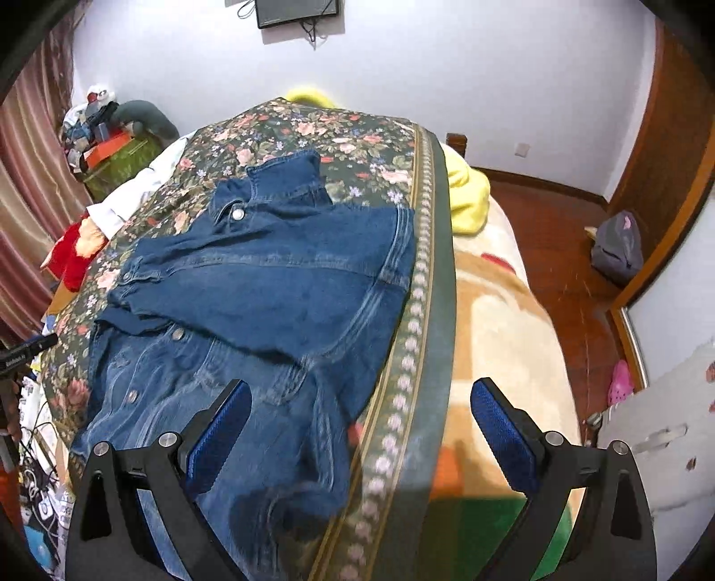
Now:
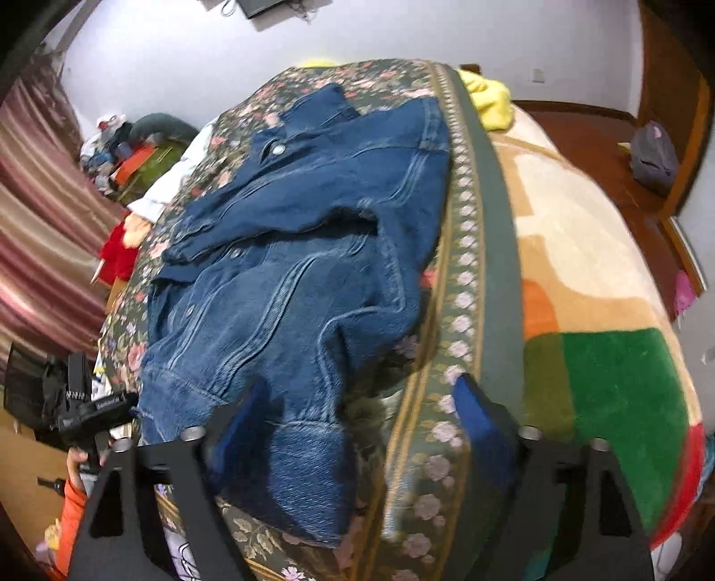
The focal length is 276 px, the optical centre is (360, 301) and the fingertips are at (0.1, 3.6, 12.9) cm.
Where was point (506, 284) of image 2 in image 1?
[422, 459]
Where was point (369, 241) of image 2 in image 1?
[306, 387]
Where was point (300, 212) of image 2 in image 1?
[242, 325]
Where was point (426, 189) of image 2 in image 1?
[373, 337]
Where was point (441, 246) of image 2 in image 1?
[374, 397]
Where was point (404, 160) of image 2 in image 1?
[358, 294]
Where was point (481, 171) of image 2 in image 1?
[434, 319]
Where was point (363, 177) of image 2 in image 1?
[313, 306]
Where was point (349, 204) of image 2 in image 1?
[291, 353]
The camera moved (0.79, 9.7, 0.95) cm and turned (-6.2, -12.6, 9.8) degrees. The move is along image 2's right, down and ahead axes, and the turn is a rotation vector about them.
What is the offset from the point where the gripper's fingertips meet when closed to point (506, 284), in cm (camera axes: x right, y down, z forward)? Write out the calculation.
Same point in image 1: (422, 459)
Lens distortion: too large to triangulate
Estimated depth ≈ 17.0 cm
Right of the camera ≈ 10.0 cm
Down from the camera ≈ -1.2 cm
Offset = (right, down, depth) - fingertips = (10.0, -1.2, 17.0) - (0.1, 3.6, 12.9) = (9.9, -4.8, 4.1) cm
Would closing now pinch that exact spot? no
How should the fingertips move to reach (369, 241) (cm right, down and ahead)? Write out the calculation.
Same point in image 1: (306, 387)
Lens distortion: small
Corrected for the turn = (306, 387) rotated by (6.2, 12.6, -9.8) degrees = (380, 357)
Parallax in y = 357 - 241 = 116 px
Pixels from centre = 357 - 301 = 56 px
Depth = (focal length · move down - pixels from centre · move ahead) / parallax = (276 · 9.7 - 56 · 0.95) / 116 = (2677.2 - 53.2) / 116 = 2624 / 116 = 22.6 cm
Right of the camera = (x - centre x) · depth / focal length = (369 - 360) · 22.6 / 276 = 0.7 cm
Down from the camera = (y - centre y) · depth / focal length = (241 - 301) · 22.6 / 276 = -4.9 cm
Offset = (right, down, depth) - fingertips = (0.7, -4.9, 22.6) - (0.1, 3.6, 12.9) = (0.6, -8.5, 9.7) cm
Would closing now pinch that exact spot? no
